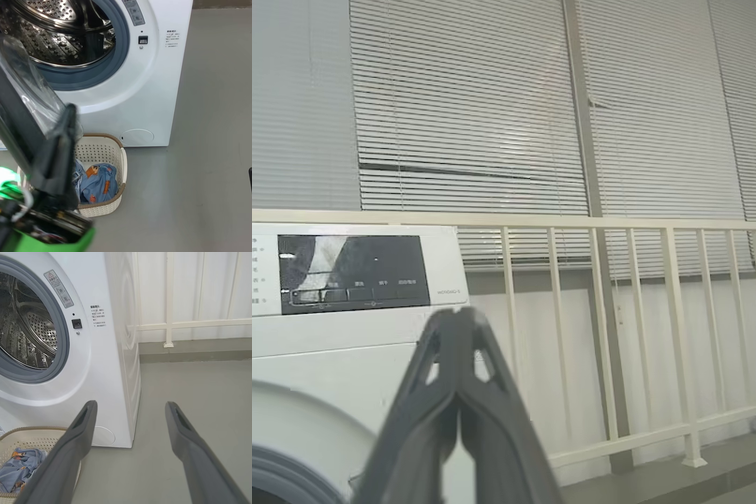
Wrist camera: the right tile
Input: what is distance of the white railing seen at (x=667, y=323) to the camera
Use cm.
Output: 157.5 centimeters
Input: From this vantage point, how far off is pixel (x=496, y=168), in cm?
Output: 143.9 centimeters
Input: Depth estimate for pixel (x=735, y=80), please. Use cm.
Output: 195.2 centimeters
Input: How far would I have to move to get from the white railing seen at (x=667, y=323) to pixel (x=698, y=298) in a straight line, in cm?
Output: 14.3 centimeters
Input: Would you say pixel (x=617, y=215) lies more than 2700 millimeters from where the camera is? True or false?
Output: false
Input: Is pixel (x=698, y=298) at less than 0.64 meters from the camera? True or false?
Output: false
